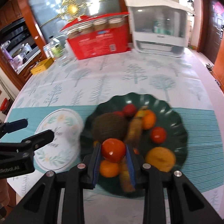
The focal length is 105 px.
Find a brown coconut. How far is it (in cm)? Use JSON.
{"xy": [108, 126], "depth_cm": 17.9}
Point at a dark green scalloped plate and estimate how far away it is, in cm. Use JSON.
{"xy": [169, 117], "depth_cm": 22.3}
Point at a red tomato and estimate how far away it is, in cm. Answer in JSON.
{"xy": [113, 150], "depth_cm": 10.6}
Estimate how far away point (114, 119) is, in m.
0.182
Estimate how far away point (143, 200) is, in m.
0.160
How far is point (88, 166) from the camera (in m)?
0.077
